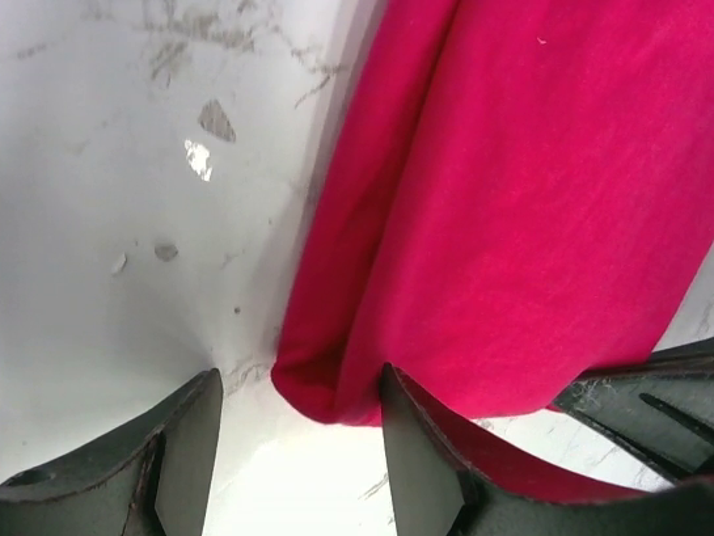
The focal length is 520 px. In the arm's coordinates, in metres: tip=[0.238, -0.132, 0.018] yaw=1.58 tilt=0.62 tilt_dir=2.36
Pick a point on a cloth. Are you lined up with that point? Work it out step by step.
Cloth: at (511, 235)
Going straight down, the gripper lands at: (292, 376)
Error right in the image ≈ 0.074 m
Error up in the image ≈ 0.034 m
Image right, in the arm's axes = (cos(yaw), sin(yaw)) = (cos(1.58), sin(1.58)) = (-0.009, 1.000)
Image up, in the arm's axes = (-sin(yaw), cos(yaw)) = (-1.000, -0.009)
Move = error right × image right + error up × image up = 0.074 × (-0.009, 1.000) + 0.034 × (-1.000, -0.009) = (-0.035, 0.074) m
Target = tip + move = (0.238, -0.132) + (-0.035, 0.074) = (0.203, -0.058) m
Distance to move = √((-0.035)² + 0.074²) = 0.082 m
Lined up (within 0.02 m)? 0.082 ≥ 0.02, so no
